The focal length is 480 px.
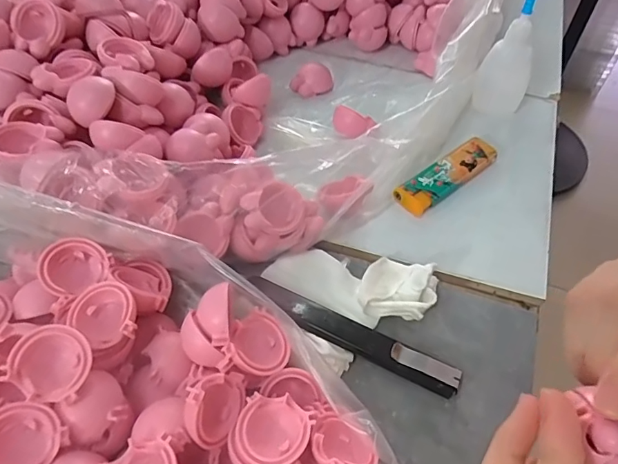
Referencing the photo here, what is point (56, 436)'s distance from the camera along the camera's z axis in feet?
0.62

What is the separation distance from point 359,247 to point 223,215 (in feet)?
0.27

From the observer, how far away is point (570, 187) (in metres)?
1.61

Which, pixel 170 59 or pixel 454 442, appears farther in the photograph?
pixel 170 59

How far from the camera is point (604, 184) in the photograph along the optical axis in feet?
5.29

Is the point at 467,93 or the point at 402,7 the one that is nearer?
the point at 467,93

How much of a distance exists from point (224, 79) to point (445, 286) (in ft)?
0.67

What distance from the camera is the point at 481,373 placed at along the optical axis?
0.24 meters

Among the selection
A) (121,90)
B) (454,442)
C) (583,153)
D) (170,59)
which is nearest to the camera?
(454,442)

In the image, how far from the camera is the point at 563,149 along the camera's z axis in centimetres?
155.5

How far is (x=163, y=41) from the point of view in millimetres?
330

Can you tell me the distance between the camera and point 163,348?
0.23 m

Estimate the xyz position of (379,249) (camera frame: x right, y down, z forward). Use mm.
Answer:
(42, 11, 286)

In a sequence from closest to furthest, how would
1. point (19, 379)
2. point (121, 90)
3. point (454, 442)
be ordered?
1. point (19, 379)
2. point (454, 442)
3. point (121, 90)

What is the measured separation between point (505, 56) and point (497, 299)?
0.17 m

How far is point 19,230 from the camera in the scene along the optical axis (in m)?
0.24

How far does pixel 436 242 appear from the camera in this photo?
289mm

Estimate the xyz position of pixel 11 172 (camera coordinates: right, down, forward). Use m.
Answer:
(-0.145, -0.029, 0.241)

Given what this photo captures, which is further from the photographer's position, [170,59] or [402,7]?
[402,7]

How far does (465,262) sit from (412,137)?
83 millimetres

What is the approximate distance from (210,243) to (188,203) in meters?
0.03

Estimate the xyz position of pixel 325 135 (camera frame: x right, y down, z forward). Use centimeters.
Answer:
(1.2, -6.7, 33.3)

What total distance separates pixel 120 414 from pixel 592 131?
1.77 m
